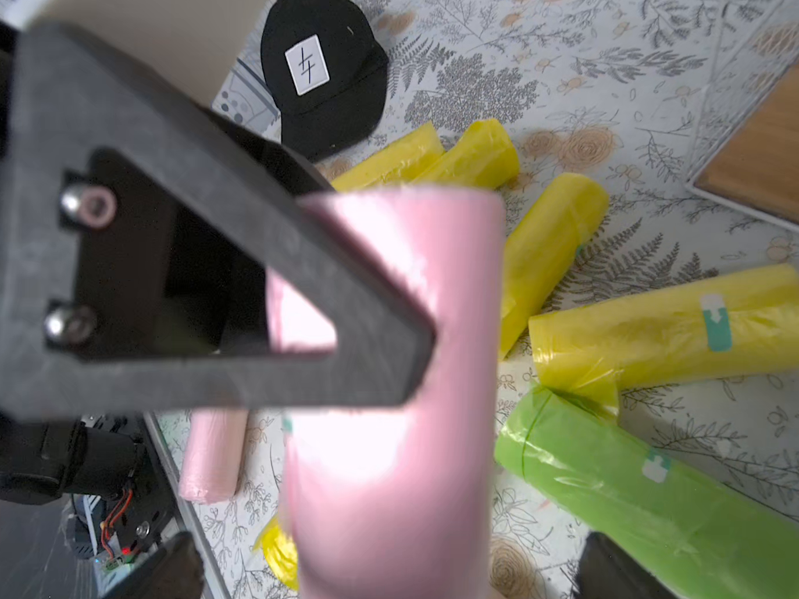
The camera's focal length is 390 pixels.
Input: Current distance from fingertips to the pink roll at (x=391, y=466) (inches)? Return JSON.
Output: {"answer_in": 1.3}
